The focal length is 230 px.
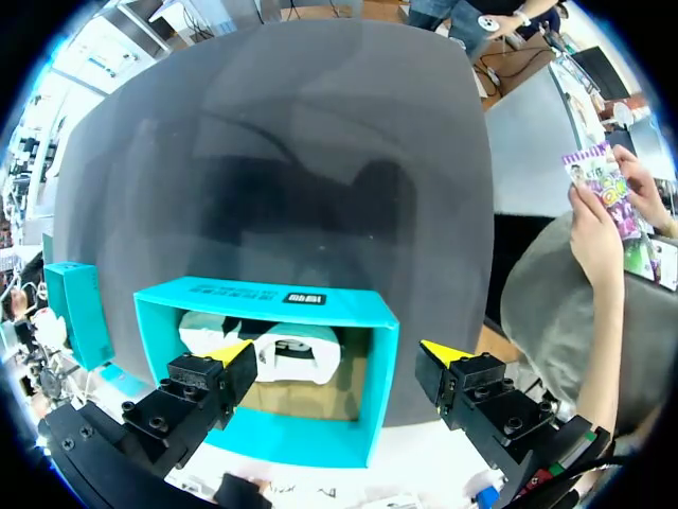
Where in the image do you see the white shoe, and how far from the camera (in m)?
(287, 350), 0.324 m

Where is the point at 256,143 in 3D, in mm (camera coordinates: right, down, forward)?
(-143, -205, 342)

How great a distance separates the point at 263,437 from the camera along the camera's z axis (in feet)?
1.03

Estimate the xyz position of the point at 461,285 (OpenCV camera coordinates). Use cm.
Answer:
(22.9, 4.9, 36.9)

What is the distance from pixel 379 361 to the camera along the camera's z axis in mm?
282

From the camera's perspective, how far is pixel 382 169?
34.8 cm

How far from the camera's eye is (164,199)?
350 mm

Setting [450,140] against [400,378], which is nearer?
[450,140]

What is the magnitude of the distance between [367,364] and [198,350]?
0.30m

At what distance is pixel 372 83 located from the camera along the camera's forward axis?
328 millimetres

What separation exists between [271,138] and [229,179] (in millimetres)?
105

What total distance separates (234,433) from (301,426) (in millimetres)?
140

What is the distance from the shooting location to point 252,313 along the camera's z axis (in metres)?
0.23

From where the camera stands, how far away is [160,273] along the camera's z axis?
365mm

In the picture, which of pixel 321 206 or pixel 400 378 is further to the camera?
pixel 400 378

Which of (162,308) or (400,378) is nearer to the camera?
(162,308)

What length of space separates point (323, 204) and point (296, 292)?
146 mm

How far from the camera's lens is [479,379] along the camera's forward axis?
0.06m
